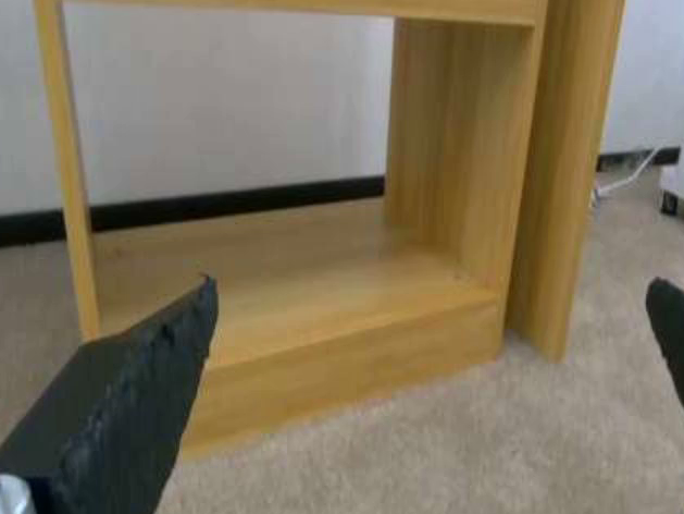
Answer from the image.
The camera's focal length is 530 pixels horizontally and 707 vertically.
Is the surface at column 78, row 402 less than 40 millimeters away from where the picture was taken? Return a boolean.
false
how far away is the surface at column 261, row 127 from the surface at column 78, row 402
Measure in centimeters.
113.6
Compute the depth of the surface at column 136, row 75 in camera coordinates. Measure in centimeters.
106.2
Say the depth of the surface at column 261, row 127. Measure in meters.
1.189
